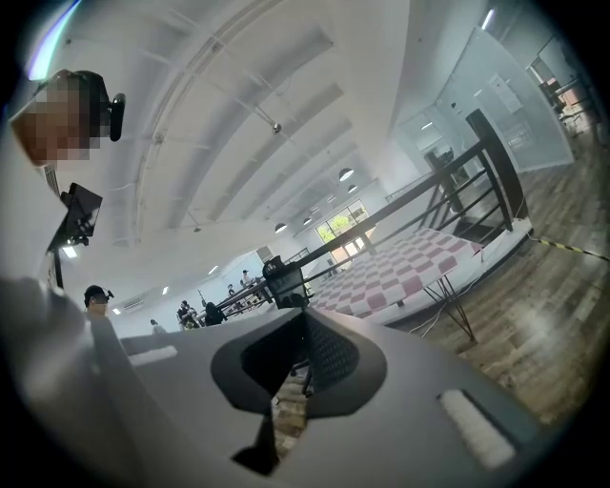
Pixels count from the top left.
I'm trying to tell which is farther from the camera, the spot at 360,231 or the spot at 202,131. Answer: The spot at 202,131.
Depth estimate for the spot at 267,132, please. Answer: Estimated at 308 cm.
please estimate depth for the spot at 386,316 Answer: I'd say 129 cm.
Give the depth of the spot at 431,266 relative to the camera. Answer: Roughly 52 cm from the viewpoint.
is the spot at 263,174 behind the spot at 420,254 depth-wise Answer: yes
